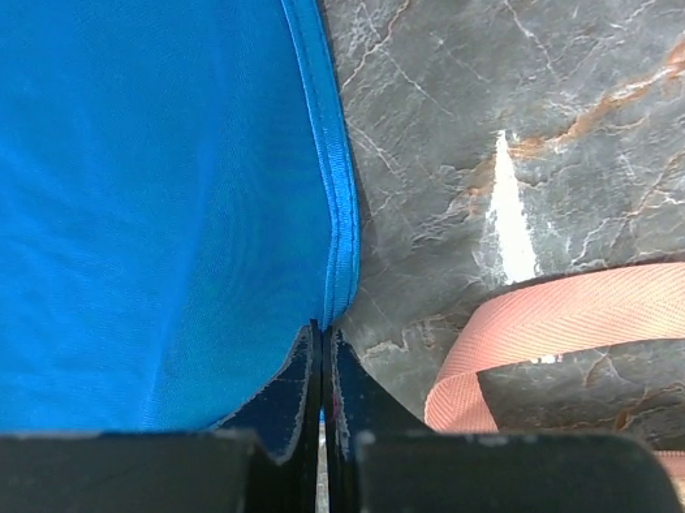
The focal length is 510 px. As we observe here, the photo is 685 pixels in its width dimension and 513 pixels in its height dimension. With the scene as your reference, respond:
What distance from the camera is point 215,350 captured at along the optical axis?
166mm

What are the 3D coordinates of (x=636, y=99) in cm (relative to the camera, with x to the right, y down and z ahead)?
(7.1, -3.8, 12.4)

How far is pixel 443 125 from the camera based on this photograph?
0.134 metres

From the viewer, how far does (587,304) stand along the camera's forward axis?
0.138 m

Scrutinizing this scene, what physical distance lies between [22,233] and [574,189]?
170mm

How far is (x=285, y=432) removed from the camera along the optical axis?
0.074 meters

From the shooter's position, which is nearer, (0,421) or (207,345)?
(207,345)

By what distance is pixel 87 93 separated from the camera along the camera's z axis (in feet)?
0.472

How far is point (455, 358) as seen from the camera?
142mm

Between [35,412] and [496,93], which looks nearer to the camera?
[496,93]

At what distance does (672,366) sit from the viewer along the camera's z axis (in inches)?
5.71

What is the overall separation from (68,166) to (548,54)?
138 millimetres

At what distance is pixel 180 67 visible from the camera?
136 millimetres

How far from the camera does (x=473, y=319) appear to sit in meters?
0.147

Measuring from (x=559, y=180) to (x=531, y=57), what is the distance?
3.1 centimetres

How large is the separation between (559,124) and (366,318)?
0.075m

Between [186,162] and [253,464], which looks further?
[186,162]

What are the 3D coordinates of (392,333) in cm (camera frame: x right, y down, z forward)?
(1.5, 2.4, 15.7)

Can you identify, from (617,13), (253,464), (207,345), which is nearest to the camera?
(253,464)

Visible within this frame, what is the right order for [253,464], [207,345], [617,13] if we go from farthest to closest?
[207,345] → [617,13] → [253,464]

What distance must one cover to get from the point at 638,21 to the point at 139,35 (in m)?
0.123

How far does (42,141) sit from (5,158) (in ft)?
0.052

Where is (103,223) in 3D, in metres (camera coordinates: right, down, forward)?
(-0.075, -0.010, 0.158)
